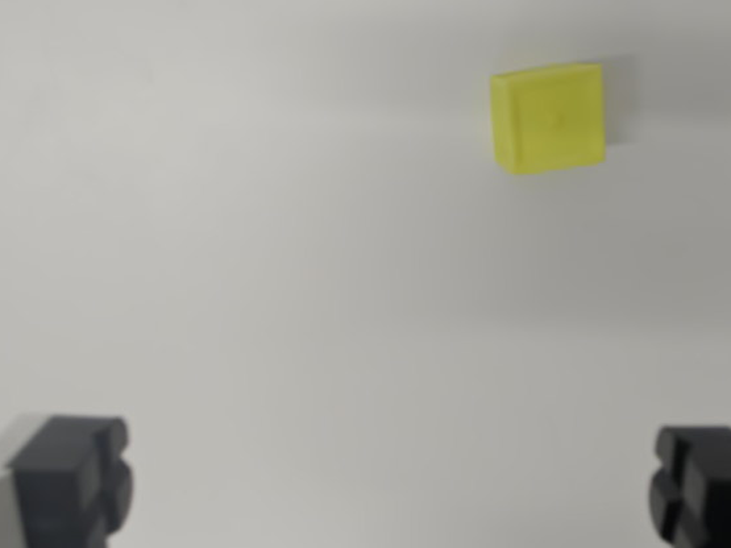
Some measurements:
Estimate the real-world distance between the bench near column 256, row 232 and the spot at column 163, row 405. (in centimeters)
14.8

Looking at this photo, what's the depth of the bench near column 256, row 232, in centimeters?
45.1

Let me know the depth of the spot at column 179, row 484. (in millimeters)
514

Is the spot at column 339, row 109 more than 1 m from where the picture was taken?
No.

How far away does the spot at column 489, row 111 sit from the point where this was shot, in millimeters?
421

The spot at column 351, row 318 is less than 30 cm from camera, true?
No.

